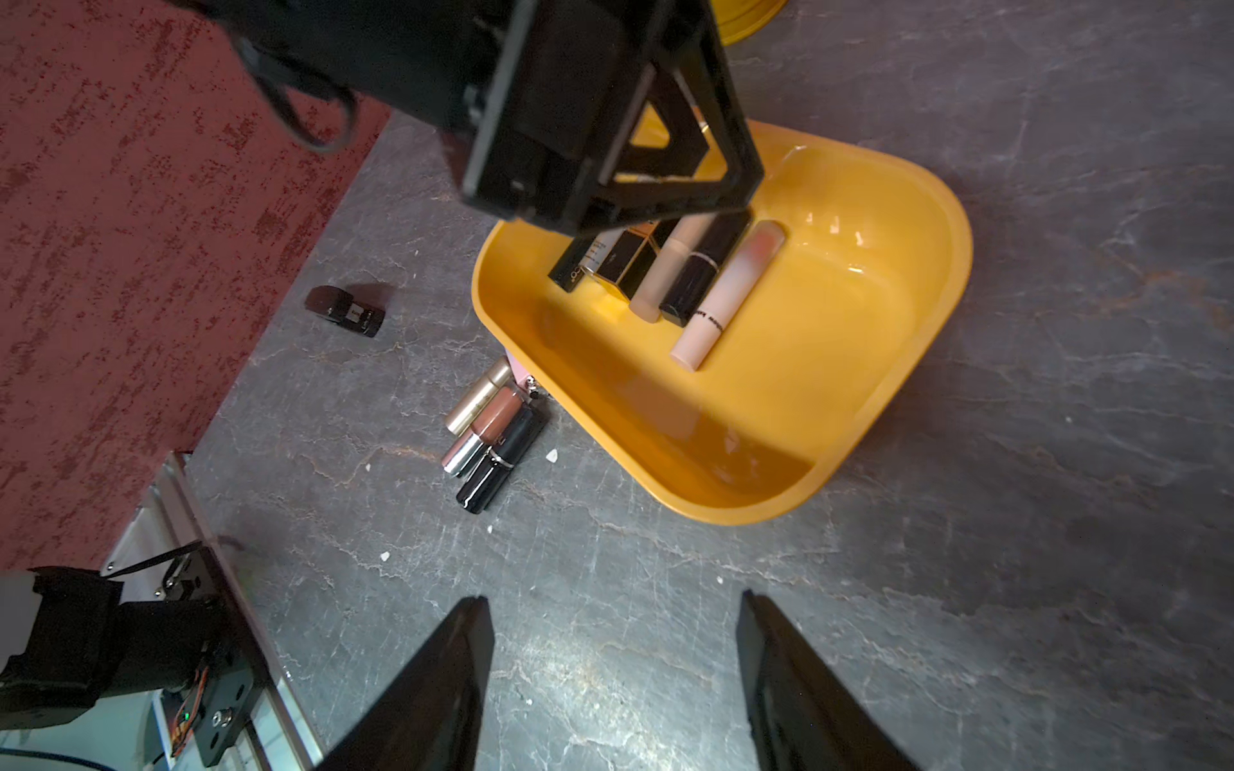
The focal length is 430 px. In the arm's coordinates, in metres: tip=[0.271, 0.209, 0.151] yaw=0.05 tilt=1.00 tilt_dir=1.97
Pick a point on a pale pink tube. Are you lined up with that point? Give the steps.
Pale pink tube: pixel (747, 263)
Spot straight below the gripper: (750, 612)
Error right in the image ≈ 0.026 m
Error up in the image ≈ 0.168 m
Image right, in the arm's axes = (cos(yaw), sin(yaw)) = (cos(0.05), sin(0.05)) = (0.999, 0.050)
Image up, in the arm's axes = (-sin(yaw), cos(yaw)) = (-0.050, 0.999)
Move = error right · image right + error up · image up = 0.026 · (0.999, 0.050) + 0.168 · (-0.050, 0.999) = (0.018, 0.169) m
Goal = tip + move = (0.271, 0.209) + (0.018, 0.169) = (0.289, 0.378) m
Distance to move = √(0.018² + 0.169²) = 0.170 m
Lined up (within 0.02 m)? 0.170 ≥ 0.02, so no
